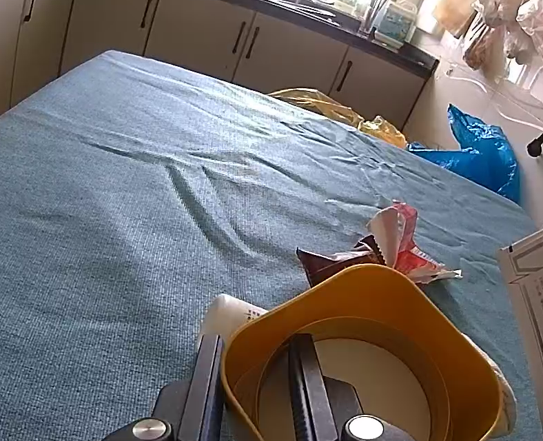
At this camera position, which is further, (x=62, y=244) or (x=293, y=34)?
(x=293, y=34)

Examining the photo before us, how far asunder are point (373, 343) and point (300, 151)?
0.334 m

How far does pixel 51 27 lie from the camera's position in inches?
51.72

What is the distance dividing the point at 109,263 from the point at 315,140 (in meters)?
0.332

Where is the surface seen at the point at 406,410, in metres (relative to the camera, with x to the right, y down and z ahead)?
(0.043, 0.058, 0.117)

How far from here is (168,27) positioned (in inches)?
57.58

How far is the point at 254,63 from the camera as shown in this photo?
1528mm

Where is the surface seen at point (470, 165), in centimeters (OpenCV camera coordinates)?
(43.4, -12.2, 84.8)

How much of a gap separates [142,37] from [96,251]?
1513mm

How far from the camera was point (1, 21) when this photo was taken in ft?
3.214

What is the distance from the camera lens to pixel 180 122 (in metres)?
0.392

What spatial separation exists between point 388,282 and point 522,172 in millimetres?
917

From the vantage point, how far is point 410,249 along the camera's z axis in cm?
31.8

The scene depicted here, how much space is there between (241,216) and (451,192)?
1.199ft

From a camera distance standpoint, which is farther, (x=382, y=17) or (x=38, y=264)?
(x=382, y=17)

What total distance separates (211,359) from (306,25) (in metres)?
1.562

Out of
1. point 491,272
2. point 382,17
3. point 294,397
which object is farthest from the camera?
point 382,17

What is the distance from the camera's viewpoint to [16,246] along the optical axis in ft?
0.622

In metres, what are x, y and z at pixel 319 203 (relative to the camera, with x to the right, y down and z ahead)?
(0.041, -0.014, 0.359)

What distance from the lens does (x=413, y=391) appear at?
0.121 meters

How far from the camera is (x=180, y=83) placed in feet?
1.593

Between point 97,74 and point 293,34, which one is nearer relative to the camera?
point 97,74

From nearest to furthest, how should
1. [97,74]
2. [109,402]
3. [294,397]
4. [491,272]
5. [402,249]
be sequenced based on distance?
[294,397], [109,402], [402,249], [491,272], [97,74]
